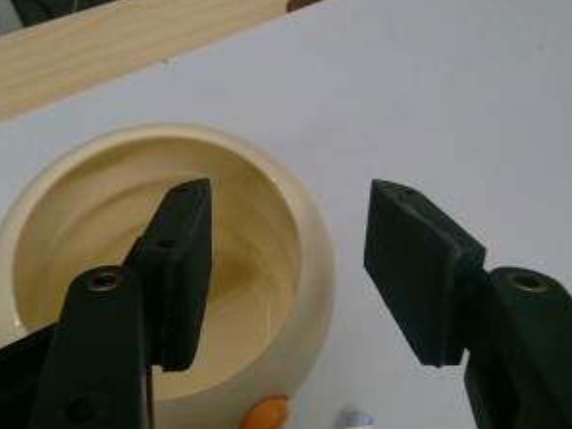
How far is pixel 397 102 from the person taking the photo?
0.29m

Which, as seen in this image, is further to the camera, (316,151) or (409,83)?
(409,83)

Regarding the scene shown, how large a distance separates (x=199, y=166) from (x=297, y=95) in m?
0.14

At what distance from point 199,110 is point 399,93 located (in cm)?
13.9

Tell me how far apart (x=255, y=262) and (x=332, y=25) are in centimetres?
21.5

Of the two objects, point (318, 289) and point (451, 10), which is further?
point (451, 10)

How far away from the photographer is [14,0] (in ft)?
3.56

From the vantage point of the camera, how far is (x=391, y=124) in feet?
0.92

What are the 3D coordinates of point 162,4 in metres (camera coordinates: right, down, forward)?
(-0.101, -0.172, 0.333)

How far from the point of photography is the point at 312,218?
0.432 ft

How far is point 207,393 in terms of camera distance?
0.294 ft

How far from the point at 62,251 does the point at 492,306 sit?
12.9cm

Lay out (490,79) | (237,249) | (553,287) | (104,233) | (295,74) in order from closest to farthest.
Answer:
1. (553,287)
2. (104,233)
3. (237,249)
4. (295,74)
5. (490,79)

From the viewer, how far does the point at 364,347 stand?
0.694 feet

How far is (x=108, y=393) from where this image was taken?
0.164ft

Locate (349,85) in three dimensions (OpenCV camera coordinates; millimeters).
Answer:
(43, -89, 291)

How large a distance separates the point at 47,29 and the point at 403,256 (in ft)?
1.09

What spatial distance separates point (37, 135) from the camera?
0.24m

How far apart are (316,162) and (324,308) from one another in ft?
0.51

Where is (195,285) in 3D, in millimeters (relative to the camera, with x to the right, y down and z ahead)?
(-17, 14, 79)

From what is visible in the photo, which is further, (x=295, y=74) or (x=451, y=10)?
(x=451, y=10)

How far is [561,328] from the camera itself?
0.210 ft

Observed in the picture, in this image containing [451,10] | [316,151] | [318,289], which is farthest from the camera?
[451,10]
